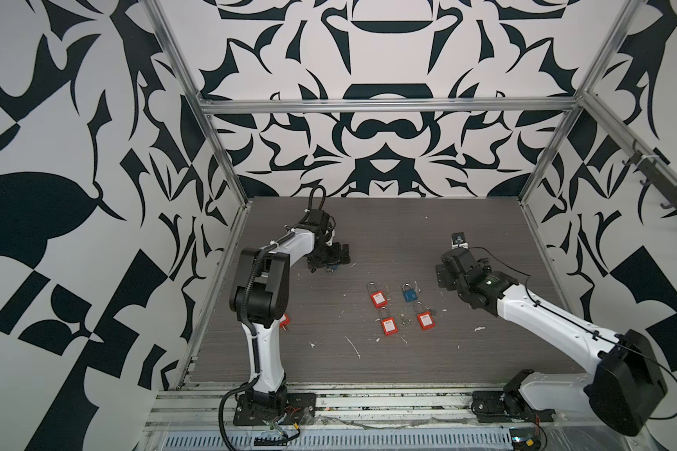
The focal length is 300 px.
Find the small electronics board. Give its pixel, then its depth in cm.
(523, 440), 72.2 cm
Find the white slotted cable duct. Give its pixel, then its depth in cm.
(457, 437), 71.8 cm
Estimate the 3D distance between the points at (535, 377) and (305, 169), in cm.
98.5
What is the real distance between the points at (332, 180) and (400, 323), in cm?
63.2
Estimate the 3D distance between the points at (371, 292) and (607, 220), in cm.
72.2
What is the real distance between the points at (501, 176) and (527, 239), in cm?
27.6
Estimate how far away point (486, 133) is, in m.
1.06
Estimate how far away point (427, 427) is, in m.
0.73
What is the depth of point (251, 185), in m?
1.23
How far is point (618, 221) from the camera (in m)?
0.82
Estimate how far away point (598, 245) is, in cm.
88.4
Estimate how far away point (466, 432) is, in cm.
72.3
